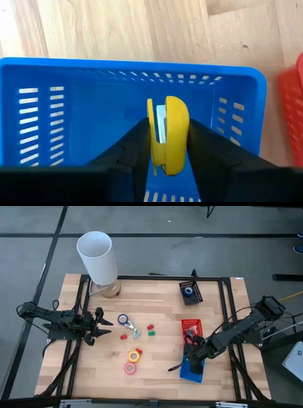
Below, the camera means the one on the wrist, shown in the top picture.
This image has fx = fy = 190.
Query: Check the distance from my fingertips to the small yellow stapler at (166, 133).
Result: 1.5 cm
